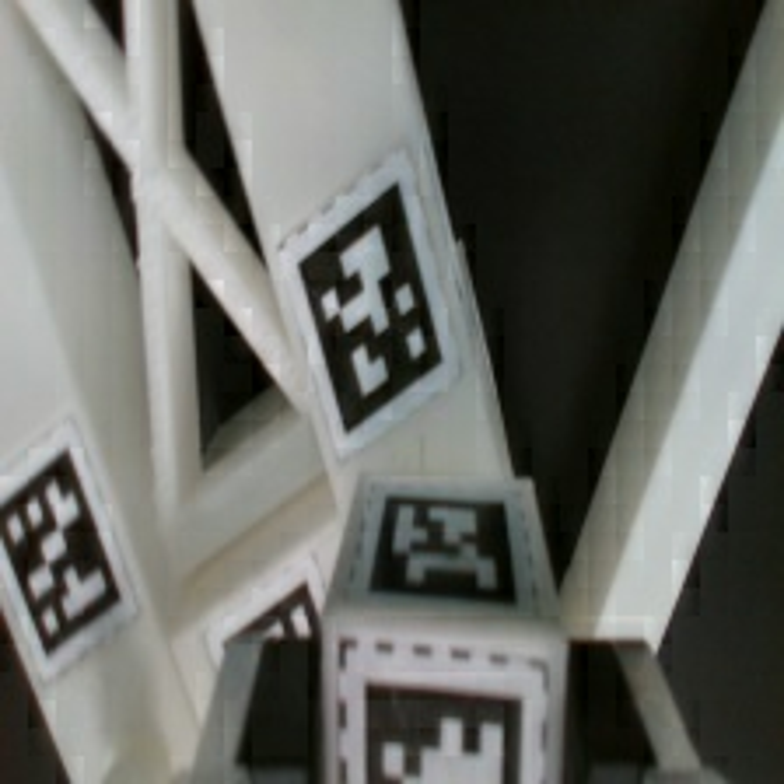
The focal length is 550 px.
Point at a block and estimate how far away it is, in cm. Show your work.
Location: (446, 645)
Endpoints: (323, 631), (561, 631)
Span in pixels = 561 - 323 = 238 px
Actual span: about 2.8 cm
Distance from the camera = focal length * actual span / span in pixels = 550 * 2.8 / 238 = 6.5 cm
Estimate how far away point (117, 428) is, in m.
0.117
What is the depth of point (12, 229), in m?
0.107
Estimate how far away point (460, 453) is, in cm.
10.4
